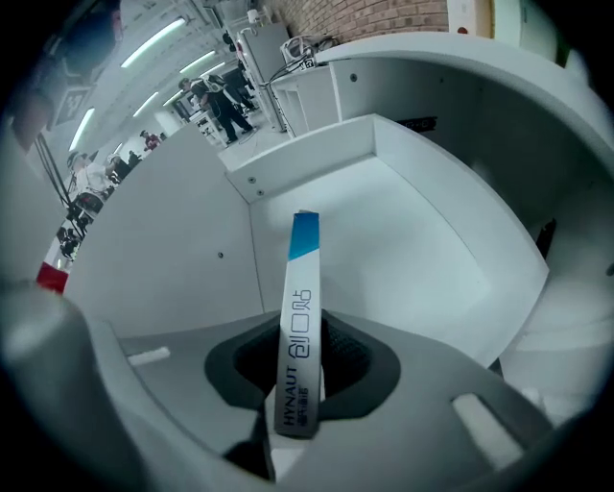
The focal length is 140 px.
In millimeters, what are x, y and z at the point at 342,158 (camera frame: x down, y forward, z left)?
(-155, 246, -66)

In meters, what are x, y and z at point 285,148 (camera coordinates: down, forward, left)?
(-0.151, 0.213, 0.035)

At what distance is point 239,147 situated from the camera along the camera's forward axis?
2.054 metres

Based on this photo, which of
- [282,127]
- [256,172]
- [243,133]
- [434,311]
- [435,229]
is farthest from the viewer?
[243,133]

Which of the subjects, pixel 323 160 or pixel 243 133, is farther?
pixel 243 133

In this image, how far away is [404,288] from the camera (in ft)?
0.469

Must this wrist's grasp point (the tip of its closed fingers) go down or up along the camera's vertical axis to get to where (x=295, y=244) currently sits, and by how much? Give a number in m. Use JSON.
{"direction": "up", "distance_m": 0.050}

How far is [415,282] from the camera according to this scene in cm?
14.2

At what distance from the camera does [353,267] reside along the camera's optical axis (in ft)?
0.557

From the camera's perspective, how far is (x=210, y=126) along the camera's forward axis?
1.925m

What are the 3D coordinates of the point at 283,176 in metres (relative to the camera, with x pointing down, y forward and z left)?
(-0.116, 0.248, 0.042)

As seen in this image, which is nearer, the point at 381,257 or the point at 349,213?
the point at 381,257

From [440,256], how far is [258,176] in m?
0.300

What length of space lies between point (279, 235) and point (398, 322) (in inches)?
7.59

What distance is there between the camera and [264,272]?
198 millimetres

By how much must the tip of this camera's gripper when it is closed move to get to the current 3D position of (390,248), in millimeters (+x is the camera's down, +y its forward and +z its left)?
(-43, 60, -113)

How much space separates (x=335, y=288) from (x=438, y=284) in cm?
12.6

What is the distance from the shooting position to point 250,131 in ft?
7.510

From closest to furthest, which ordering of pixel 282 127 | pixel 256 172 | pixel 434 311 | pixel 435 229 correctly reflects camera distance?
pixel 434 311, pixel 435 229, pixel 256 172, pixel 282 127

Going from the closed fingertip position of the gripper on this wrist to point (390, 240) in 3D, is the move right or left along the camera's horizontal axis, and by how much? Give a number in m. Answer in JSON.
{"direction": "right", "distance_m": 0.115}

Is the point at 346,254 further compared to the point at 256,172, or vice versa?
the point at 256,172

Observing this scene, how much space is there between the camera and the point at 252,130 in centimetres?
230.2

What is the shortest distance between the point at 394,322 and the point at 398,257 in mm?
77

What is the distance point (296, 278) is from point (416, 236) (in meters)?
0.166

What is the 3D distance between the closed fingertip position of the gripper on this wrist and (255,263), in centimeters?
12.4

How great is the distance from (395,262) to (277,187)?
230 mm

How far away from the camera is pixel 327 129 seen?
20.3cm
